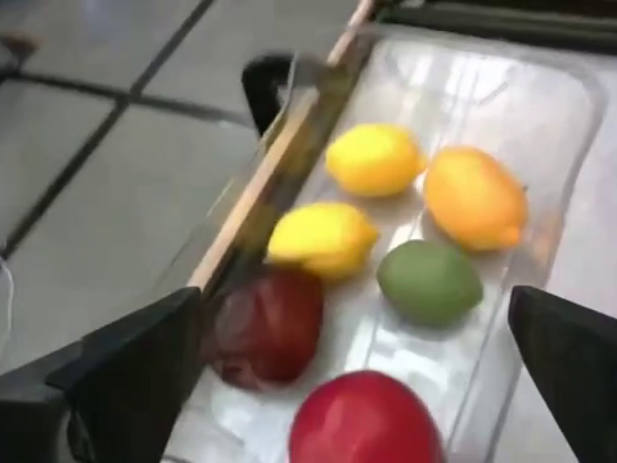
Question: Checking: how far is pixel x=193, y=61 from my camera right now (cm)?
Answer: 187.7 centimeters

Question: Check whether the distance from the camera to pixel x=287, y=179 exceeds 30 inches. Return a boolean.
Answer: false

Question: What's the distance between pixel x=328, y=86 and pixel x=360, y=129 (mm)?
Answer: 85 millimeters

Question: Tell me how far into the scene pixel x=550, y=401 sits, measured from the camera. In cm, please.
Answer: 8.9 centimeters

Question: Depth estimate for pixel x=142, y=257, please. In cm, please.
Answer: 138.5 centimeters

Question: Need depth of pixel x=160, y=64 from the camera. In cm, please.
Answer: 191.2 centimeters

